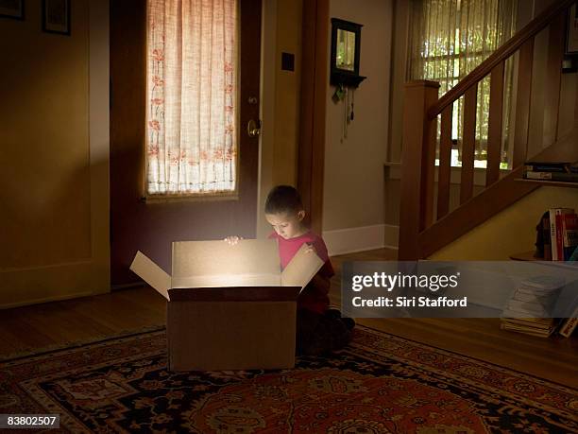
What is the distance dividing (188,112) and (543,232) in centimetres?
201

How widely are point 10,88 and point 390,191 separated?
324 centimetres

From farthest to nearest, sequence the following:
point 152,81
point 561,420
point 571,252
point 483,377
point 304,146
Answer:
1. point 304,146
2. point 152,81
3. point 571,252
4. point 483,377
5. point 561,420

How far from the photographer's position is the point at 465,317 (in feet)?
10.9

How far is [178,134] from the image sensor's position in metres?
3.76

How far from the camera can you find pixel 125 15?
351 cm

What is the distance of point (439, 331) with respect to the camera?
3.04 m

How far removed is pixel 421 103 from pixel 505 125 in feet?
5.08

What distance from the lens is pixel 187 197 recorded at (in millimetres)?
3846

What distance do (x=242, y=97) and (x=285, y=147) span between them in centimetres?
51

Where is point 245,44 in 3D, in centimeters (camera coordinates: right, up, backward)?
(-27, 105, -405)

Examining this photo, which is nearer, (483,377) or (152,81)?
(483,377)

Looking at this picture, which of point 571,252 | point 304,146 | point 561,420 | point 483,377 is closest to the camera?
point 561,420

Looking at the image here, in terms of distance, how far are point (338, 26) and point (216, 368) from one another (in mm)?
3299

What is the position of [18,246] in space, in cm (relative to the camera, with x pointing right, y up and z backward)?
(-133, -14, -325)

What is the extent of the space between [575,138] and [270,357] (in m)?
1.88

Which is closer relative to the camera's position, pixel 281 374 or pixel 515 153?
pixel 281 374

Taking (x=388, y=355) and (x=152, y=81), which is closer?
(x=388, y=355)

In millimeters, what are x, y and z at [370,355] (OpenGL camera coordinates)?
(322, -543, -2609)

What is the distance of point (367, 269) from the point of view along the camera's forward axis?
453 cm

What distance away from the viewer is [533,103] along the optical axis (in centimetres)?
452

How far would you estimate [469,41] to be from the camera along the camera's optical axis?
492 centimetres

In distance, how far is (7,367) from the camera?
237 cm
